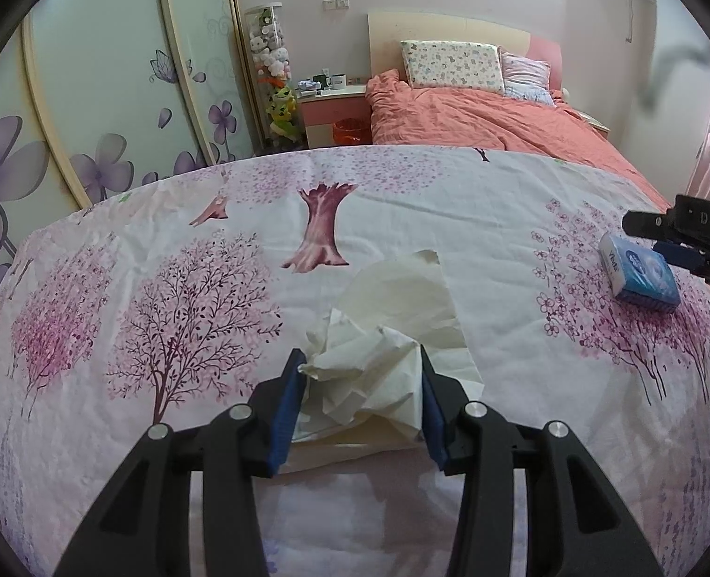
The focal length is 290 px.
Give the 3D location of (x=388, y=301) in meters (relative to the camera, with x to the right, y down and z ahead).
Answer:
(0.014, 0.005, 0.117)

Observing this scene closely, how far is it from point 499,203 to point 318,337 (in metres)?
0.178

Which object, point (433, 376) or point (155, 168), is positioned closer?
point (433, 376)

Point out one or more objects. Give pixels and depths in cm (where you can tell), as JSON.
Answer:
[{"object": "flatter sheet", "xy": [403, 294], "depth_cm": 11.8}, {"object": "crumpled white tissue", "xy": [361, 387], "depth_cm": 9.0}, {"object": "nightstand", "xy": [333, 102], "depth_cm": 145.8}, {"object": "orange waste bin", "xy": [349, 131], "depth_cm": 147.7}, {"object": "pack", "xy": [641, 275]}, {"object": "blossom-print tablecloth", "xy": [174, 289], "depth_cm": 16.5}]

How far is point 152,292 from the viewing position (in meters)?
0.165

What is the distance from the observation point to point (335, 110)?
149.6cm

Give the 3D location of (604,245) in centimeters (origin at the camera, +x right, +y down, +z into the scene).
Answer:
(18.5, -3.3, 15.2)

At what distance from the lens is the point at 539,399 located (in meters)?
0.107

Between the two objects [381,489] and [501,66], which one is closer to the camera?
[381,489]

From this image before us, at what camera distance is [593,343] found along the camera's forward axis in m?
0.118

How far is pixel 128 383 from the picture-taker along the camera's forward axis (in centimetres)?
12.2

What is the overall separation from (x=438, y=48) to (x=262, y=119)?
131.9 centimetres

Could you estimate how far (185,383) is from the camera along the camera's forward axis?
0.407 feet

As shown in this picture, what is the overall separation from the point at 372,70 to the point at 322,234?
6.302ft

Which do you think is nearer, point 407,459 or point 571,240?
point 407,459

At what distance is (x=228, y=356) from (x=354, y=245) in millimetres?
98

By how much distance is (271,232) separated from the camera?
19.1cm

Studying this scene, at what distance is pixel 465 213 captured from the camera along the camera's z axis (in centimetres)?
19.1
